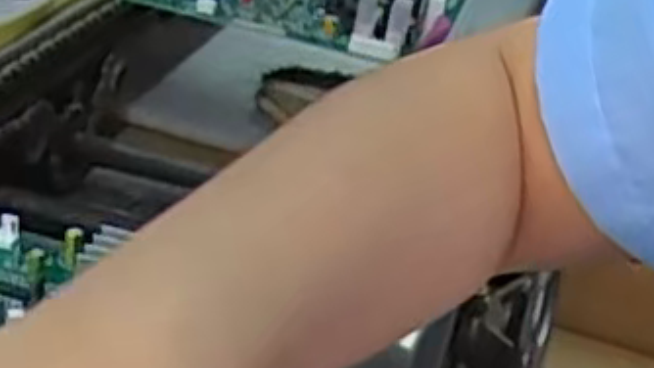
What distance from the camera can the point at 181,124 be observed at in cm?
78.7

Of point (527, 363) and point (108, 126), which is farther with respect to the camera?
point (108, 126)

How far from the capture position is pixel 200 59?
2.906ft

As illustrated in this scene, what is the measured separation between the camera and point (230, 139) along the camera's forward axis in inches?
31.01

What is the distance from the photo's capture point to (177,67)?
87.5 cm

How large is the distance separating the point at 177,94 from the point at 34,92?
8.62 inches

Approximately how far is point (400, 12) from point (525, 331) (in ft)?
0.781

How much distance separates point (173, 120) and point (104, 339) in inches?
23.43

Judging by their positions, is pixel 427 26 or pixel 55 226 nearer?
pixel 55 226

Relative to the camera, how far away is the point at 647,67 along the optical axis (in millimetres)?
290

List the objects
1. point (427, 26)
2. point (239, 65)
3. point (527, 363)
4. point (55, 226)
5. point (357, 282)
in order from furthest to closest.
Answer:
point (239, 65) → point (427, 26) → point (55, 226) → point (527, 363) → point (357, 282)

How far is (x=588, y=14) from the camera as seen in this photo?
0.302 metres

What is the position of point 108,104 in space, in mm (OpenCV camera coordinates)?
(-137, -50, 736)

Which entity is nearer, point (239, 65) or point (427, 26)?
point (427, 26)

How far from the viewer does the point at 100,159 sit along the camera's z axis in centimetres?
69.5

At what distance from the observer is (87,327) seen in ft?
0.659

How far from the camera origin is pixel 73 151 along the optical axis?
2.209 feet

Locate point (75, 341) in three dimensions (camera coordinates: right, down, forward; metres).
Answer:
(-0.042, 0.026, 0.198)

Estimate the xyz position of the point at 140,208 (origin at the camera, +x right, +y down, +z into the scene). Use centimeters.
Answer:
(-11.3, 1.5, 71.1)

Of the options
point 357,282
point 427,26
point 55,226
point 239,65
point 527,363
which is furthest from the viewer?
point 239,65

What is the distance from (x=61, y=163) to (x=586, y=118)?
16.54 inches

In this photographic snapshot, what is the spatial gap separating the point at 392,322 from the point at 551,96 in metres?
0.072

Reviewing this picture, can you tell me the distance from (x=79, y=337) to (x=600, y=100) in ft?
0.507
